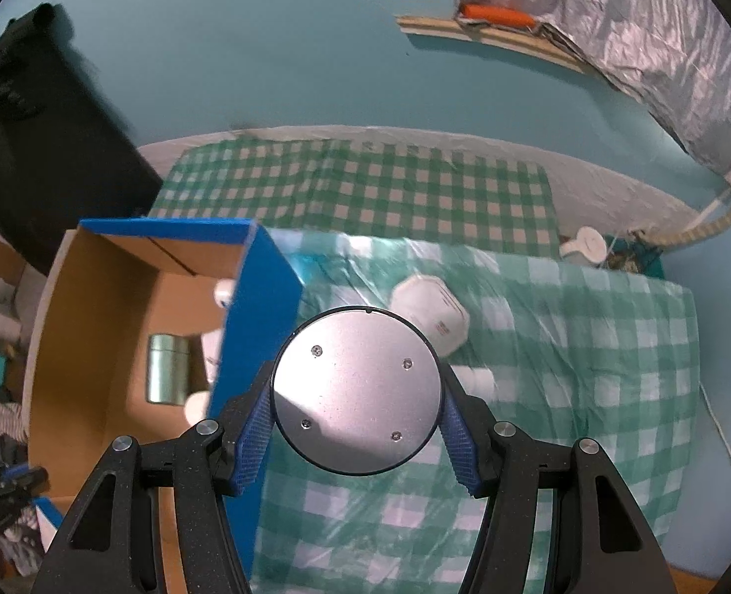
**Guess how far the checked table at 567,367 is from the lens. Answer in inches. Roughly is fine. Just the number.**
9

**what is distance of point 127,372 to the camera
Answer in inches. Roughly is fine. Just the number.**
10

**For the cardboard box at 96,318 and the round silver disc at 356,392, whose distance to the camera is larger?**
cardboard box

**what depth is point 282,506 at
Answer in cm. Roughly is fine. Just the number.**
21

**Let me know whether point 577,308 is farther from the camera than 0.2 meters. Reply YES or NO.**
YES

